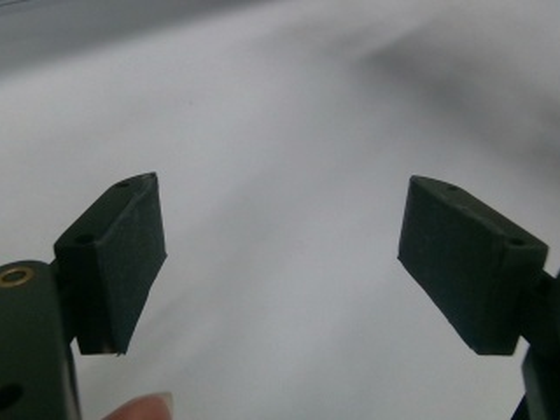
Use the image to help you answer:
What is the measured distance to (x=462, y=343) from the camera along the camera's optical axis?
0.601ft

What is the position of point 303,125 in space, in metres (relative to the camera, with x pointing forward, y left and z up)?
(0.217, -0.013, 0.048)

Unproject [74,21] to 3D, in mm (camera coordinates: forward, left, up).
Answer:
(196, 110, 101)

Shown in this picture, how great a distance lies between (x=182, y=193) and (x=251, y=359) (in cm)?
7.7

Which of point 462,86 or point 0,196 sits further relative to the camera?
point 462,86

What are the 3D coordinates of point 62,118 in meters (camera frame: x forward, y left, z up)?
(0.167, 0.100, 0.042)

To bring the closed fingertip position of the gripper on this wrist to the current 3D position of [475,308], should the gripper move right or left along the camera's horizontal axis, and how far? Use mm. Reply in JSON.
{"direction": "right", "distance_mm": 44}

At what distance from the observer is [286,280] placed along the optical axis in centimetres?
16.8

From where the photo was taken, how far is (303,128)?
0.216 metres

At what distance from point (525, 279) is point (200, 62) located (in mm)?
192

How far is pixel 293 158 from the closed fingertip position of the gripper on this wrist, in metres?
0.098

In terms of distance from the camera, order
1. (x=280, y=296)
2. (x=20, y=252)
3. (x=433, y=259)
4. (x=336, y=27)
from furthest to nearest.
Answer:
(x=336, y=27) → (x=280, y=296) → (x=20, y=252) → (x=433, y=259)

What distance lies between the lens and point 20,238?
138 mm

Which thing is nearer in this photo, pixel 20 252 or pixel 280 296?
pixel 20 252

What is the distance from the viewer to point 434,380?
0.557 feet

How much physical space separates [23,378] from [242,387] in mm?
103

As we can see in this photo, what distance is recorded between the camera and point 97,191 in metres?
0.157

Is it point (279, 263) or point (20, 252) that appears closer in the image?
point (20, 252)

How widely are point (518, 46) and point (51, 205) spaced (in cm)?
40.5

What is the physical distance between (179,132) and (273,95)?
0.211 ft

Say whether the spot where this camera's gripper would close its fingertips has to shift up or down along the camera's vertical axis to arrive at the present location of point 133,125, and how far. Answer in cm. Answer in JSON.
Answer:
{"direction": "up", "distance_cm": 3.6}

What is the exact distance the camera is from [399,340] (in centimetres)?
17.3

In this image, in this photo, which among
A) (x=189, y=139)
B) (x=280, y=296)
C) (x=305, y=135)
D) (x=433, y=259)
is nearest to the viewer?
(x=433, y=259)

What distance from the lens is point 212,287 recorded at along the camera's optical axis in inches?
6.10

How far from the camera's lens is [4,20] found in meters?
0.182

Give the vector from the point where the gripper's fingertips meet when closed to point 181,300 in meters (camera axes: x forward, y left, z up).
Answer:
(0.040, 0.037, -0.040)

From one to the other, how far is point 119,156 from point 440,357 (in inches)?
6.76
